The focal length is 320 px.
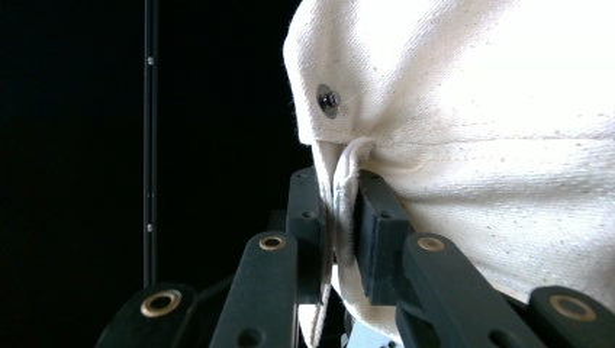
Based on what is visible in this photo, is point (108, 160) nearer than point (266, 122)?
Yes

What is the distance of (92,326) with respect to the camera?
3.256 ft

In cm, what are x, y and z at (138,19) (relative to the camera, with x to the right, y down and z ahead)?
(-49.5, -45.9, 92.2)

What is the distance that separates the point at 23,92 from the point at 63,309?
25.41 inches

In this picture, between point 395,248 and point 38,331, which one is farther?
point 38,331

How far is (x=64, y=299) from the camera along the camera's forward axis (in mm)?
951

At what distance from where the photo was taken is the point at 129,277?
101.4 centimetres

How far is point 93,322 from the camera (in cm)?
99.3

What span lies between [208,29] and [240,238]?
70.9cm

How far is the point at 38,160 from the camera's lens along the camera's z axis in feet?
2.88

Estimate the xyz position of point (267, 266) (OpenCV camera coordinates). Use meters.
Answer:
(-0.008, 0.019, 0.064)

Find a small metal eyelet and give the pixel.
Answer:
(328, 100)

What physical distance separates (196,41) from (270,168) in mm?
479

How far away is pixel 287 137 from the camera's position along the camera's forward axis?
1146 millimetres

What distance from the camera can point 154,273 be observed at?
3.406ft

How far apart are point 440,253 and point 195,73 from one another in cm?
106.3

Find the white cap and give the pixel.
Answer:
[470,109]

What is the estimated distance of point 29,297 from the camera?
91.6 centimetres

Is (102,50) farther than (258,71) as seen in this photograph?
No
